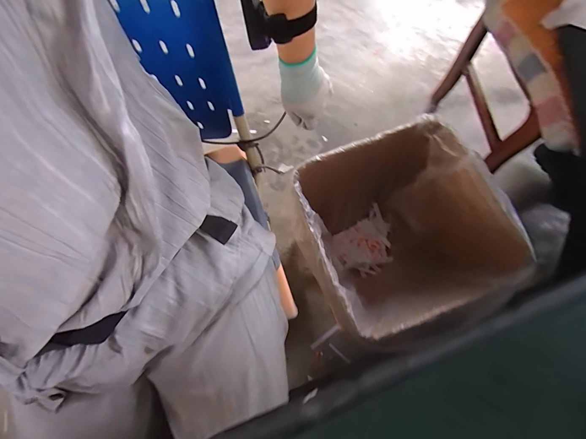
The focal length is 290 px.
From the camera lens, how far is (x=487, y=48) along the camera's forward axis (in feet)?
3.945

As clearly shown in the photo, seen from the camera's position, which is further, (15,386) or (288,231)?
(288,231)

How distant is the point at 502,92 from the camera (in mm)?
1195

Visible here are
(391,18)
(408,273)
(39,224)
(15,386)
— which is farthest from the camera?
(391,18)

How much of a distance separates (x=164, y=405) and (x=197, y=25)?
543mm

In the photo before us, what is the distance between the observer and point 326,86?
1.646 feet

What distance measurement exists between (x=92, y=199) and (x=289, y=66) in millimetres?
360

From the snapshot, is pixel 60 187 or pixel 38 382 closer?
pixel 60 187

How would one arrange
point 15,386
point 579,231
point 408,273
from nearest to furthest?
point 15,386 → point 408,273 → point 579,231

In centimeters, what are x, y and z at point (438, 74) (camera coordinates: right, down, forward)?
(60.9, -60.5, 121.9)

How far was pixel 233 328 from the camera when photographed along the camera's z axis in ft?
1.245

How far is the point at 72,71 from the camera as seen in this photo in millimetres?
132

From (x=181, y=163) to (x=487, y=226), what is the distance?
602 mm

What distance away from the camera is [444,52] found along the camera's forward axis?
1.248m

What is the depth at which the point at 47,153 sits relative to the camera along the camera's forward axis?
0.454 feet

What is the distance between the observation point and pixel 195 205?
1.012ft

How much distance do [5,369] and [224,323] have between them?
207 mm

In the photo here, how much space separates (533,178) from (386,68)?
2.359 feet

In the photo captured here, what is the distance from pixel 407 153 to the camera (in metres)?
0.687

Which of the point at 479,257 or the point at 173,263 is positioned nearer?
the point at 173,263

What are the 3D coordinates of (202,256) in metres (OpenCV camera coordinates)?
(-0.105, 0.042, 0.339)

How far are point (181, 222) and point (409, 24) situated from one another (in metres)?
1.509

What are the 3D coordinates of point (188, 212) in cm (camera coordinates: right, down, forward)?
(-10.8, -0.7, 30.0)
